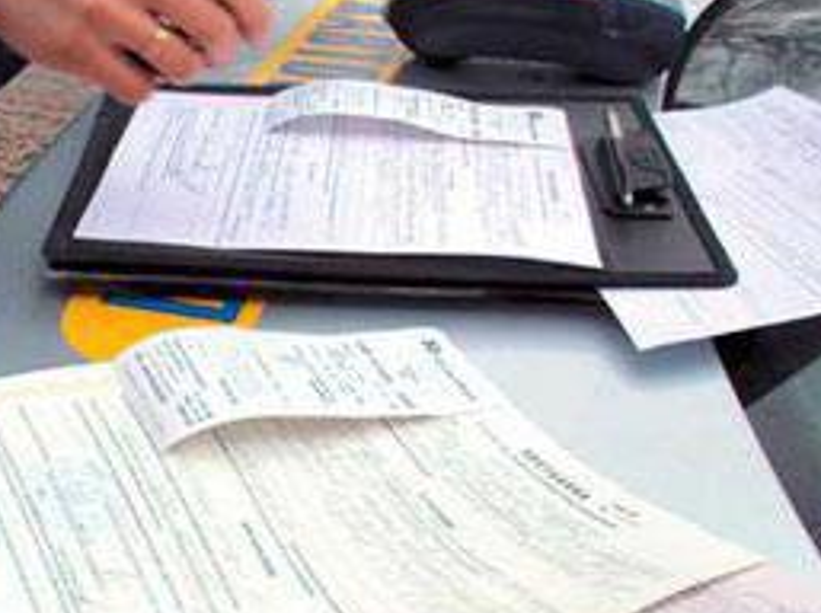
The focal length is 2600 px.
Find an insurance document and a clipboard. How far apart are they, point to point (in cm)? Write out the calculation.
Insurance document: pixel (282, 544), depth: about 100.4 cm
Clipboard: pixel (458, 276), depth: about 116.0 cm
Gap in the image plane: about 14.1 cm
Depth gap = 116.0 - 100.4 = 15.6 cm
Distance = sqrt(gap in the image plane^2 + depth gap^2) = sqrt(14.1^2 + 15.6^2) = 21.0 cm
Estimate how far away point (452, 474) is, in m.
1.042
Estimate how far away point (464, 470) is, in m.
1.044
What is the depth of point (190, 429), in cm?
104.6
